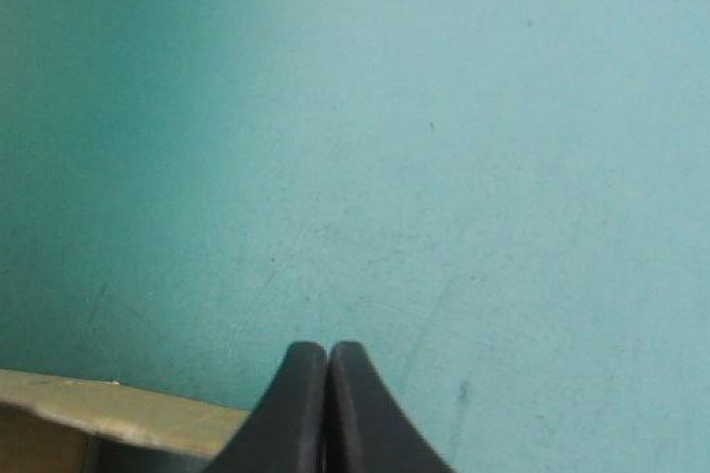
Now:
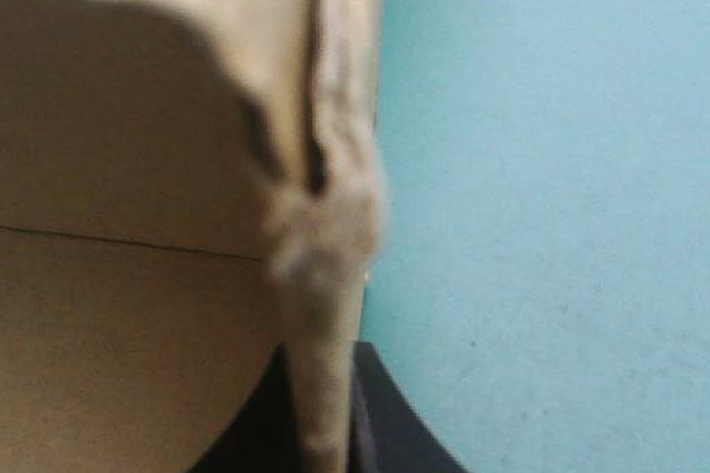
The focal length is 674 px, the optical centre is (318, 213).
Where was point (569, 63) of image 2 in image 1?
[322, 53]
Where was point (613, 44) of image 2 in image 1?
[351, 35]
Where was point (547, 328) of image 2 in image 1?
[318, 242]
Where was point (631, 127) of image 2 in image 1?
[364, 98]
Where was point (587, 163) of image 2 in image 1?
[337, 127]
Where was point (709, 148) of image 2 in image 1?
[413, 107]
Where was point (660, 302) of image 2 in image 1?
[384, 215]
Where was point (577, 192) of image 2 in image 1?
[332, 148]
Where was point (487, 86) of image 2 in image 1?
[268, 76]
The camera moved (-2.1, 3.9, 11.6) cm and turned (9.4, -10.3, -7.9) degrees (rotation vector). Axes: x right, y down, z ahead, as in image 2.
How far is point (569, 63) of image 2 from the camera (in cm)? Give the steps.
In image 1: (322, 53)
Lens distortion: small
Without the rotation = (322, 53) rotated by (-9.4, 10.3, 7.9) degrees = (457, 175)
Shift in x = 457 - 569 = -112 px
Pixels from centre = 457 - 318 = 139 px
Depth = (focal length * move right - pixels from centre * move ahead) / shift = (674 * (-2.1) - 139 * 11.6) / (-112) = (-1415.4 - 1612.4) / (-112) = -3027.8 / (-112) = 27.0 cm
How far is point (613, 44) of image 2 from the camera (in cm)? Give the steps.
In image 1: (351, 35)
Lens distortion: small
Without the rotation = (351, 35) rotated by (-9.4, 10.3, 7.9) degrees = (489, 161)
Shift in x = 489 - 613 = -124 px
Pixels from centre = 489 - 318 = 171 px
Depth = (focal length * move right - pixels from centre * move ahead) / shift = (674 * (-2.1) - 171 * 11.6) / (-124) = (-1415.4 - 1983.6) / (-124) = -3399 / (-124) = 27.4 cm
